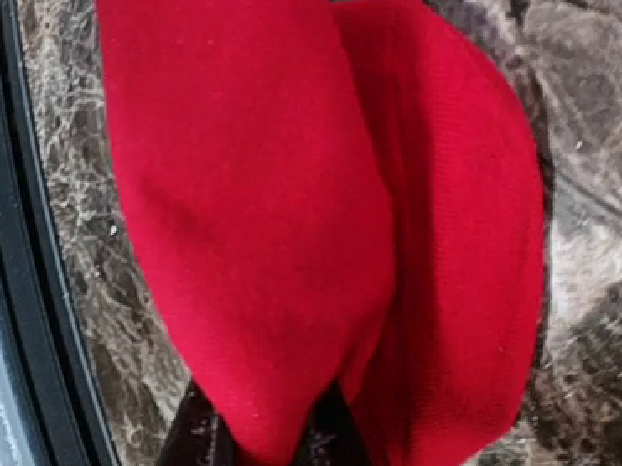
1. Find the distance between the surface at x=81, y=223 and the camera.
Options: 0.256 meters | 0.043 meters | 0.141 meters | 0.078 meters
0.141 meters
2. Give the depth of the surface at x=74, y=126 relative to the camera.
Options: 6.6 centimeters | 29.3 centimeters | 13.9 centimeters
13.9 centimeters
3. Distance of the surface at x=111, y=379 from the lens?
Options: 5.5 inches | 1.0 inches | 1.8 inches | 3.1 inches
5.5 inches
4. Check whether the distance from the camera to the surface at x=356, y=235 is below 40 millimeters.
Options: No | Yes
No
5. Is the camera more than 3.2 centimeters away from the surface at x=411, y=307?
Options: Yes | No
Yes
